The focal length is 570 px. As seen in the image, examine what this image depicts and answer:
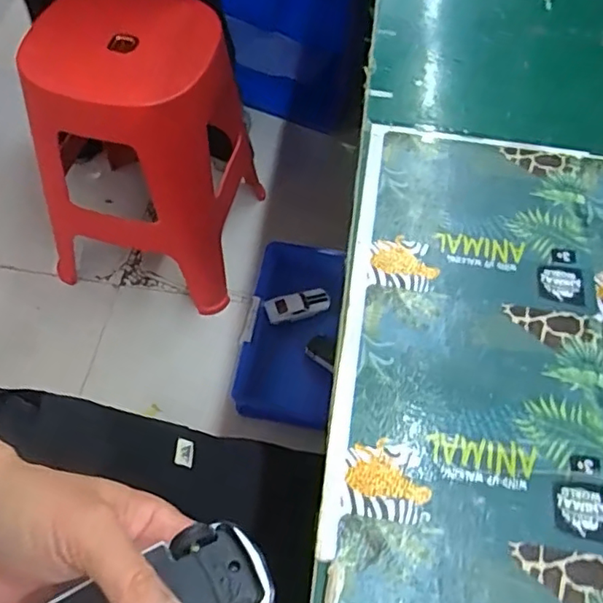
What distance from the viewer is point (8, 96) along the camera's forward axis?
1.595m

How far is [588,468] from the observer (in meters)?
0.302

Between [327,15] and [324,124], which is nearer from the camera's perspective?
[327,15]

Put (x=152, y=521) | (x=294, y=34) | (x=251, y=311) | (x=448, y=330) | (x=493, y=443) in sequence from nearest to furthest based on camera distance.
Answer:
(x=152, y=521) < (x=493, y=443) < (x=448, y=330) < (x=251, y=311) < (x=294, y=34)

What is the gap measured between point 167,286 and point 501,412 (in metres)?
1.010

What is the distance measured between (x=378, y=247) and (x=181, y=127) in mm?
684

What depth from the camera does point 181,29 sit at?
1.015m

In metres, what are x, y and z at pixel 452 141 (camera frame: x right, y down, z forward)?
(0.113, -0.120, 0.430)

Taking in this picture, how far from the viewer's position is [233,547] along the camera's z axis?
26.5cm

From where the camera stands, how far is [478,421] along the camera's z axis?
12.43 inches

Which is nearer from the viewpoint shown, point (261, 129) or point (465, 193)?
point (465, 193)

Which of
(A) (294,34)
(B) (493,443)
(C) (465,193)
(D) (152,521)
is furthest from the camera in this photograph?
(A) (294,34)

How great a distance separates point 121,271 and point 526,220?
101.4cm

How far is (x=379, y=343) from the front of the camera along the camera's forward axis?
33.9 cm

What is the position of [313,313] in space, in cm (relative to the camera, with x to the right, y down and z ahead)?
(2.4, 2.5, 117.2)

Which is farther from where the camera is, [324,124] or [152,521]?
[324,124]

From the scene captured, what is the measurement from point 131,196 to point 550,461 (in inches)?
50.86

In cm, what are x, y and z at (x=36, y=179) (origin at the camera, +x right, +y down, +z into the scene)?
(-73.6, -34.0, 157.9)

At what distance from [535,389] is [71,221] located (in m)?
0.937

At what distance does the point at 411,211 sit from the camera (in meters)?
0.392

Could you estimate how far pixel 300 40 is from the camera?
1.625m

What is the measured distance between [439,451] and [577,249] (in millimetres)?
173

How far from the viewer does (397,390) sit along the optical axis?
325 millimetres
